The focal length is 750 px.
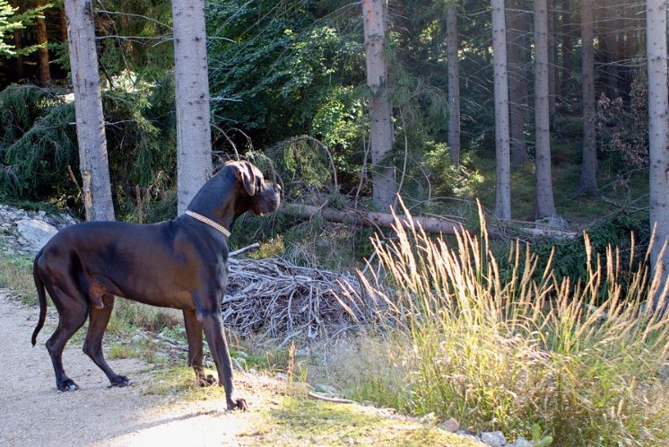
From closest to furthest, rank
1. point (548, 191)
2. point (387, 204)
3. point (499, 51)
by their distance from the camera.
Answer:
1. point (387, 204)
2. point (499, 51)
3. point (548, 191)

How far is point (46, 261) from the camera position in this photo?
17.9 feet

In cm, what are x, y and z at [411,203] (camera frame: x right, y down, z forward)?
(139, -37, 1372)

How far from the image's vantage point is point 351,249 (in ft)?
40.1

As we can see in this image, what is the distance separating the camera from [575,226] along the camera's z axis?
67.4 feet

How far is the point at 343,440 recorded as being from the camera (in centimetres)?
468

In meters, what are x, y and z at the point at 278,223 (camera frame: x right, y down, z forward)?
(-0.95, -0.01, 12.67)

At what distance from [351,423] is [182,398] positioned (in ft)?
4.56

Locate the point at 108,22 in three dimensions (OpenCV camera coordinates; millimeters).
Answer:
(-4555, -4032, 15040)

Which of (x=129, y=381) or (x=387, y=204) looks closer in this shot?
(x=129, y=381)

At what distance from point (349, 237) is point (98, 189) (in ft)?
13.8

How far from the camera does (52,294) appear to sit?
5.48 m

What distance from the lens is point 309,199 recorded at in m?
12.9

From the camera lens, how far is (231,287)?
10451mm

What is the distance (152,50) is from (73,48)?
3.75 m

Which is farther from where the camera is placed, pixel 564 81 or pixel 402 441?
pixel 564 81

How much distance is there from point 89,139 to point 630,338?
920 centimetres

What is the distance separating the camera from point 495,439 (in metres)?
4.97

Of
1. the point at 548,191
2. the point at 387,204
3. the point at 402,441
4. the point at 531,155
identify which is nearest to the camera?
the point at 402,441

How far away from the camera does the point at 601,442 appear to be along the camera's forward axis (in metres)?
5.04

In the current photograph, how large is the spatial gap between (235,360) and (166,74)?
942 cm

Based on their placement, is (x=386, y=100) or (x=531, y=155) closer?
(x=386, y=100)

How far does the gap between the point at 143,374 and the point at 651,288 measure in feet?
13.4
